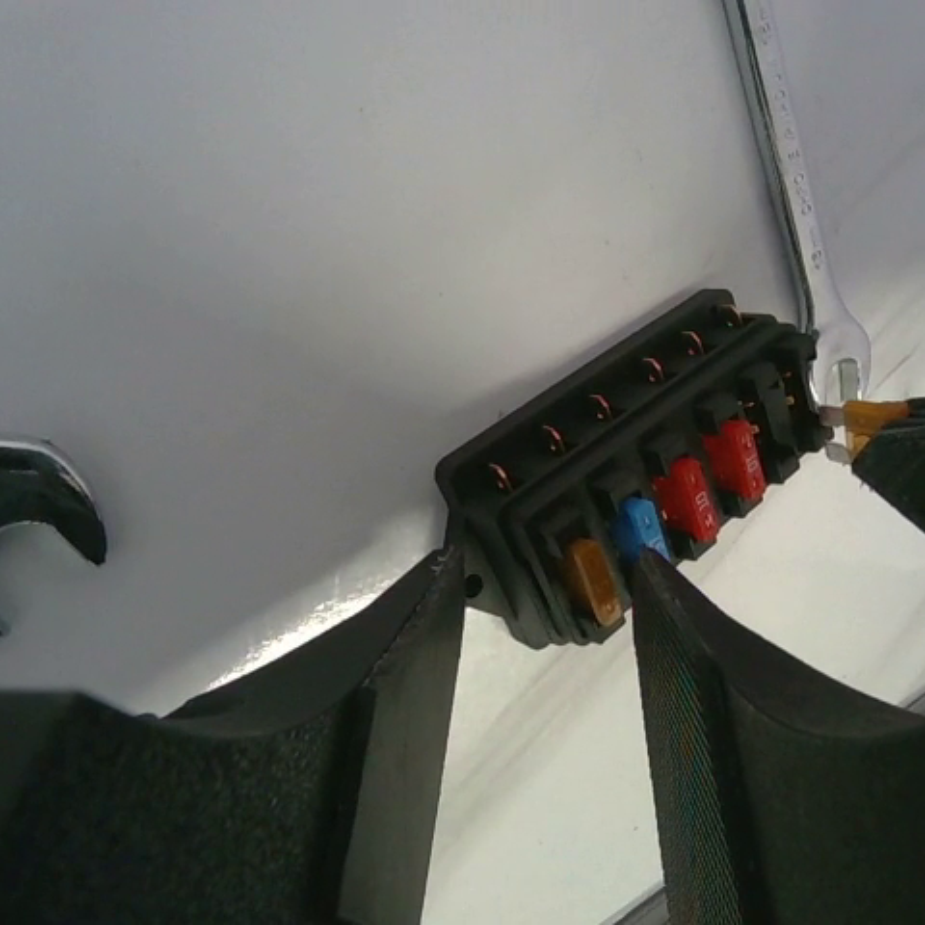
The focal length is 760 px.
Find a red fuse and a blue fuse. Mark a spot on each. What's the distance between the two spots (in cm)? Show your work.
Red fuse: pixel (687, 502), depth ≈ 16.2 cm
Blue fuse: pixel (634, 528), depth ≈ 15.3 cm
Difference across the image ≈ 1.3 cm
Depth difference = 16.2 - 15.3 = 0.9 cm
Distance = √(difference across the image² + depth difference²) = √(1.3² + 0.9²) = 1.6 cm
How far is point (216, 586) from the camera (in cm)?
14.1
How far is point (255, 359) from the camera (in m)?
0.138
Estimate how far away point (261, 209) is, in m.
0.134
